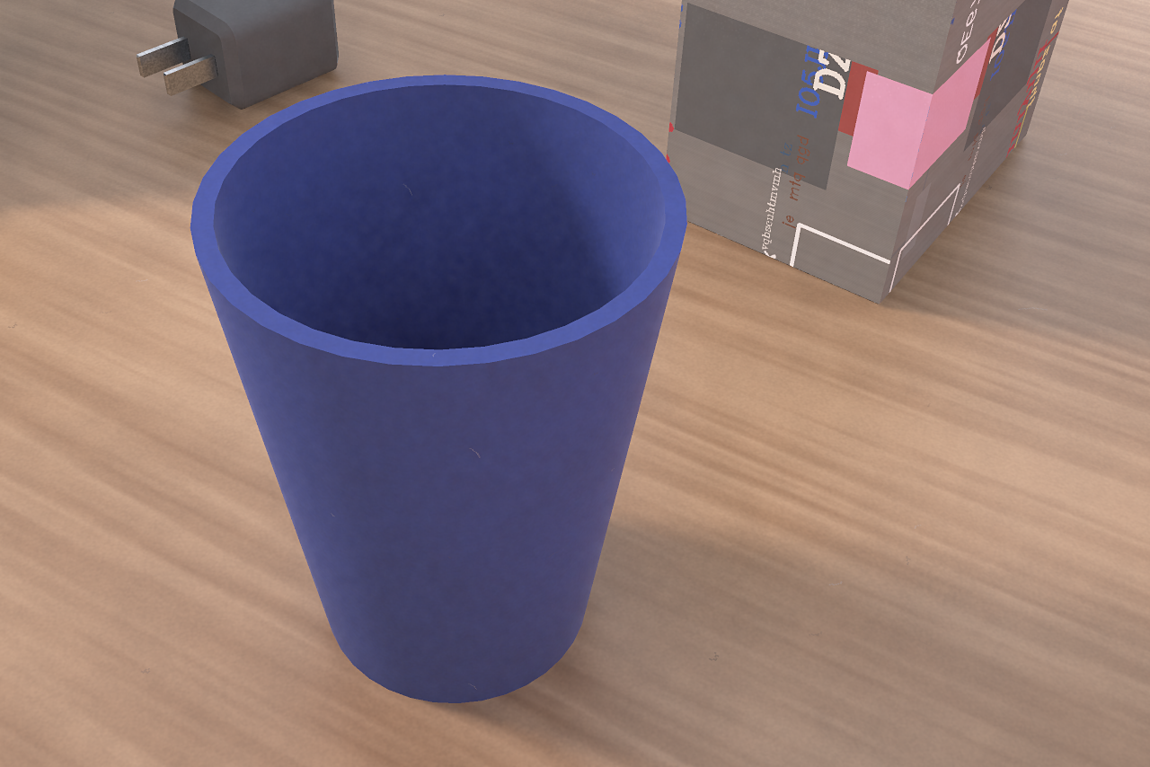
From the cup @ (453, 445) to pixel (377, 236) it is 6.0 centimeters.
From the charger @ (245, 48) to pixel (910, 280) it is 18.2 centimeters.
The direct distance between pixel (820, 357) and pixel (800, 230) works out to 3.4 centimeters.
From the lens, the charger @ (245, 48) is about 34.6 centimeters away.
The depth of pixel (362, 757) is 21.7 centimeters.
Measured in 3D, the distance from pixel (242, 9) to pixel (362, 757) is 21.4 centimeters.
In camera coordinates, the cup @ (453, 445) has a depth of 17.0 centimeters.
The distance between the camera and pixel (800, 230) comes out to 30.8 centimeters.
